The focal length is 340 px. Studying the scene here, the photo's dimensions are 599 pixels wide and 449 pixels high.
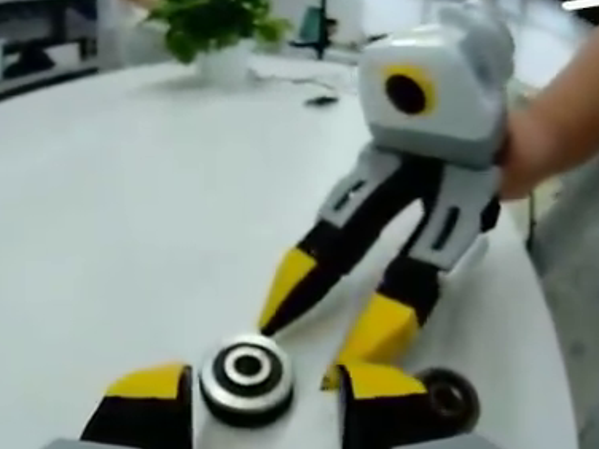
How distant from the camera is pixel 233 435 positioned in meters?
0.125

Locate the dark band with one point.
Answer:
(214, 392)

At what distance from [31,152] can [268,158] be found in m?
0.336

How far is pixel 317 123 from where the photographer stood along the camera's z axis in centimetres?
55.2

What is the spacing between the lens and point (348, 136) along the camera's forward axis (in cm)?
50.5

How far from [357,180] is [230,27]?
67.1cm

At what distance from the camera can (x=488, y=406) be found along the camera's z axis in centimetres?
14.5

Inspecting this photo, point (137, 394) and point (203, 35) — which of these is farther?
point (203, 35)

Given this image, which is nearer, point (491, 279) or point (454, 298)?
point (454, 298)

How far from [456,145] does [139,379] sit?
0.545 ft

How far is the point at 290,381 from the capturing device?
13.7cm

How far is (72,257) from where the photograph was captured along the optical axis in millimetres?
203

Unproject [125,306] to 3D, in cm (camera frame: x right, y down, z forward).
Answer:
(-10.1, 5.0, 17.7)

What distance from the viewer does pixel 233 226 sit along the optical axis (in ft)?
0.861

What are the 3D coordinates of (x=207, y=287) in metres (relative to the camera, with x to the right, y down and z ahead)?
(-0.056, 0.040, 0.203)

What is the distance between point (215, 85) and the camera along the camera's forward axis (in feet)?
2.564

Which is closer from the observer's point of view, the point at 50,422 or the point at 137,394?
the point at 137,394

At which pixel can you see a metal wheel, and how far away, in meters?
(246, 379), 0.131 meters

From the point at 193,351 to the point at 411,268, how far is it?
0.115 metres
